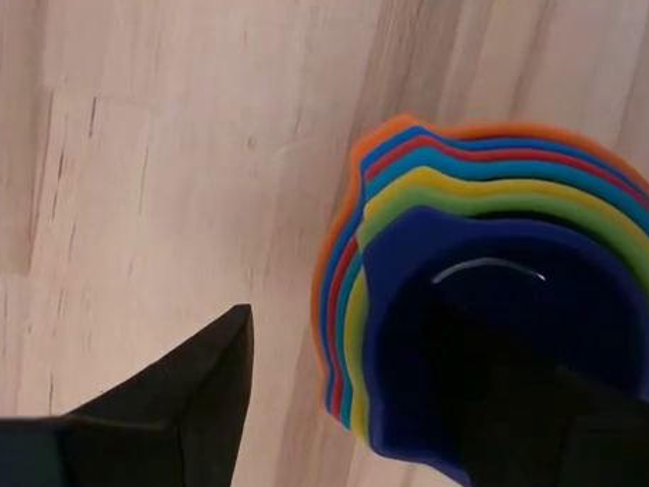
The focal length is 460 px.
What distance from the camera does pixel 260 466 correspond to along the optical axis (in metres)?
0.17

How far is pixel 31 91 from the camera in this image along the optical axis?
144 millimetres

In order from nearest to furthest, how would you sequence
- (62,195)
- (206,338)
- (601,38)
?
1. (206,338)
2. (601,38)
3. (62,195)

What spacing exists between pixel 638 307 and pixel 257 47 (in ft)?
0.39

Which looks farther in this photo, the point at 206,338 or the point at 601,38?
the point at 601,38

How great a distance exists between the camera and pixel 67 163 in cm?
14.9

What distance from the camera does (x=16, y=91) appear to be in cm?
14.5

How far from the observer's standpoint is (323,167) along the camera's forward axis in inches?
5.66

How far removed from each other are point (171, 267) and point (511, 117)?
0.386ft

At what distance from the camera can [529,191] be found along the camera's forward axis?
0.09 m

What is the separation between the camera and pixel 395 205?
0.10m

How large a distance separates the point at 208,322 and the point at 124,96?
3.12 inches

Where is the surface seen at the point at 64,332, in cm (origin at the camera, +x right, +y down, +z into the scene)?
(-9.5, 3.3, 16.2)

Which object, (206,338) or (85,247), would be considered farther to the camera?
(85,247)

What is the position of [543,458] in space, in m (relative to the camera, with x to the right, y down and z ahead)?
(0.031, 0.031, 0.067)

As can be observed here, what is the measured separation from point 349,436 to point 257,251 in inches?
2.90

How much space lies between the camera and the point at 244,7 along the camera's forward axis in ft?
0.44

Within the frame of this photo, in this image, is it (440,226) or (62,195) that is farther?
(62,195)

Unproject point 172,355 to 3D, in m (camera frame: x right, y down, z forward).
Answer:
(-0.026, 0.019, 0.076)

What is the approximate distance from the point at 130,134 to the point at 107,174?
16 mm

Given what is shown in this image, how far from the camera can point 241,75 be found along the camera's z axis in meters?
0.14

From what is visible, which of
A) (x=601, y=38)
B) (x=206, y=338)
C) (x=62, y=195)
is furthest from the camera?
(x=62, y=195)
